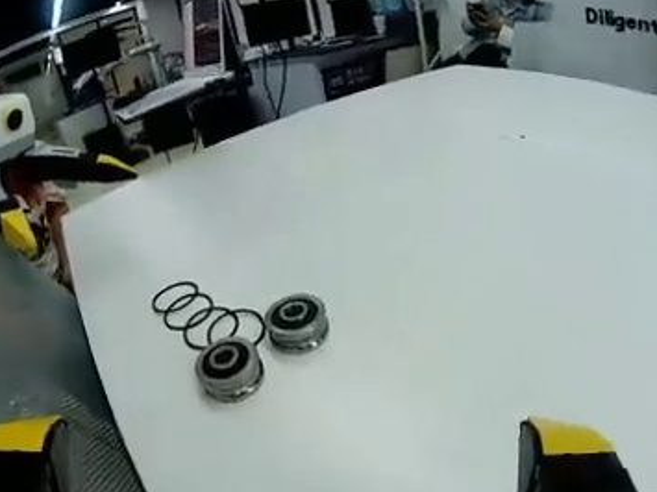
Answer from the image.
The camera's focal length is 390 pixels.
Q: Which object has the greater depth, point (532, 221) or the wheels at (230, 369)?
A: point (532, 221)
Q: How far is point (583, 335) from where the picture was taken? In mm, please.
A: ~214mm
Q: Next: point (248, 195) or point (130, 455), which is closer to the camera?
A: point (130, 455)
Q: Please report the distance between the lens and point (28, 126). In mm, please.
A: ~294mm
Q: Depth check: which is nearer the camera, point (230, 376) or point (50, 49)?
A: point (230, 376)
